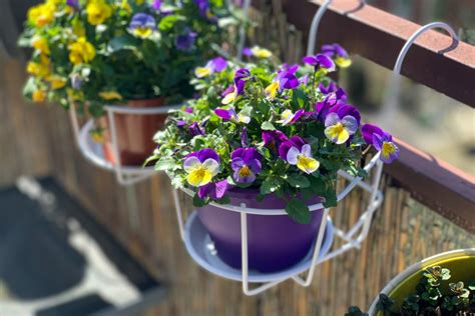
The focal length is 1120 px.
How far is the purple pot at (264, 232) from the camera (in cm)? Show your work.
Endpoints: (196, 211), (315, 240)
Physical size ≈ 13.9 cm
Size in the image = sqrt((315 - 196)^2 + (240 - 211)^2) = 122 px
Distance = focal length * physical size / size in the image = 1120 * 13.9 / 122 = 127.6 cm
